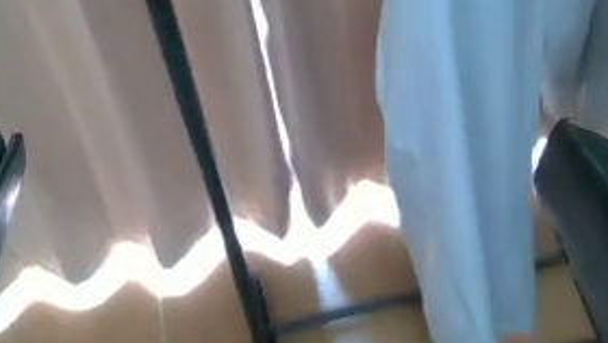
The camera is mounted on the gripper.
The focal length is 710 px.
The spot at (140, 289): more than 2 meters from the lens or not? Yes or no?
no
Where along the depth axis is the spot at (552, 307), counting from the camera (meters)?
1.179 meters.
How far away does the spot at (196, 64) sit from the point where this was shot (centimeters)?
101.1 centimeters from the camera.
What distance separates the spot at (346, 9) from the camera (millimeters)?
989 millimeters or so.
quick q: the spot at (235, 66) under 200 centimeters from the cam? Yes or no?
yes
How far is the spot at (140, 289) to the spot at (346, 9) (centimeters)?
Around 63.5 centimeters, point to point.
